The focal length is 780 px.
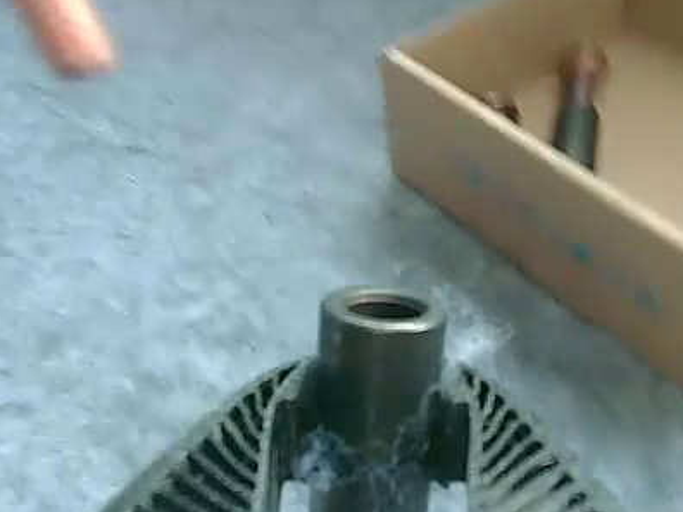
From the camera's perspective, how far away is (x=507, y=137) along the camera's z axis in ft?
0.757

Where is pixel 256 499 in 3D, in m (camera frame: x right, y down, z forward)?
(-0.010, 0.029, 0.096)

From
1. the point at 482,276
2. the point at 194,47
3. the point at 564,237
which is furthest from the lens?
the point at 194,47

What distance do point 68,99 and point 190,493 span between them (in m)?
0.294

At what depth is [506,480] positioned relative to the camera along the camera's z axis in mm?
97

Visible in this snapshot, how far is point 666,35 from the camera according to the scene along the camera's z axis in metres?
0.336

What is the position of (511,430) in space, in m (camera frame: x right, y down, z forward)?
(0.023, 0.024, 0.106)

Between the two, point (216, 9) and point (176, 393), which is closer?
point (176, 393)

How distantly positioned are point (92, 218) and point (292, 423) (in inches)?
8.22

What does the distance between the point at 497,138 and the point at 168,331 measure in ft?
0.403

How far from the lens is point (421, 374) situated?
110 mm

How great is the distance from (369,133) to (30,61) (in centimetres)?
17.1

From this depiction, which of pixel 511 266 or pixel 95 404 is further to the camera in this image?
pixel 511 266

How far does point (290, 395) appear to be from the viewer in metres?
0.114

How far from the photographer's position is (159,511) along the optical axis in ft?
0.306

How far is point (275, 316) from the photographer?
261 millimetres

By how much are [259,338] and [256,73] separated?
15.0cm

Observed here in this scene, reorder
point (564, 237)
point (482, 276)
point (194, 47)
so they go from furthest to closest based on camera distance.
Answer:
point (194, 47)
point (482, 276)
point (564, 237)

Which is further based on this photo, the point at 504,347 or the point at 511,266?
the point at 511,266

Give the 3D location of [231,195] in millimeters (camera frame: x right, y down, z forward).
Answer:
(-42, -23, 303)

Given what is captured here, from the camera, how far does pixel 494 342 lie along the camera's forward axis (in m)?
0.245

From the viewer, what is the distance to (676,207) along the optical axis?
0.895 ft

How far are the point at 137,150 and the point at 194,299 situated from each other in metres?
0.087
